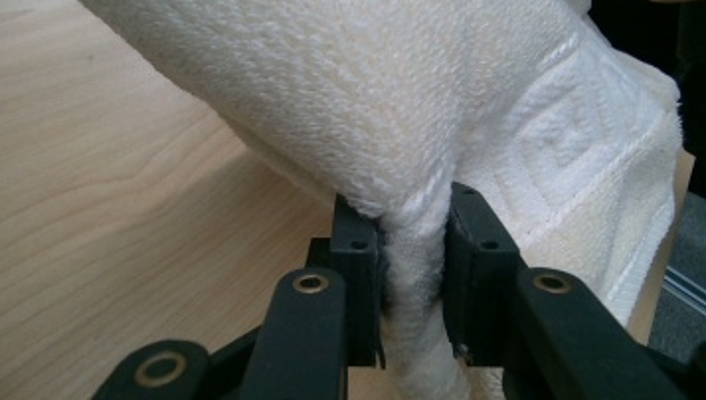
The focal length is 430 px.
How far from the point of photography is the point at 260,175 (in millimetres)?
235

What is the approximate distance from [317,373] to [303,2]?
2.21 inches

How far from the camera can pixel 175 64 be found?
7.3cm

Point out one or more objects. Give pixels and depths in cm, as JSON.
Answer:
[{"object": "towel", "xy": [356, 64], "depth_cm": 7.4}]

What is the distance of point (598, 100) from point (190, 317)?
0.552 feet

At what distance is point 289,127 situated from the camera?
74 millimetres

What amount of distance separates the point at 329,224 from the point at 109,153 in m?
0.120

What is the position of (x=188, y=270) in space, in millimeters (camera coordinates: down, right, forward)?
(31, -73, 193)

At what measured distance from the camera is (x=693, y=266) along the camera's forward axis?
3.980ft

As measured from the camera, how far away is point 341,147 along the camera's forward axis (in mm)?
76

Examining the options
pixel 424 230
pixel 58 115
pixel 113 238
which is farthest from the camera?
pixel 58 115

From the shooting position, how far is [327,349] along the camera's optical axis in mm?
56

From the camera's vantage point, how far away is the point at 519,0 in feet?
0.316

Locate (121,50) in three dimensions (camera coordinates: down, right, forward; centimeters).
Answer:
(-9.6, -14.8, 27.5)

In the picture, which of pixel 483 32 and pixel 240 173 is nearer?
pixel 483 32

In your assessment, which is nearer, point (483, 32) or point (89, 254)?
point (483, 32)

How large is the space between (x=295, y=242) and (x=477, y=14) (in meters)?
0.148

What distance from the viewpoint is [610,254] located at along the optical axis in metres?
0.118
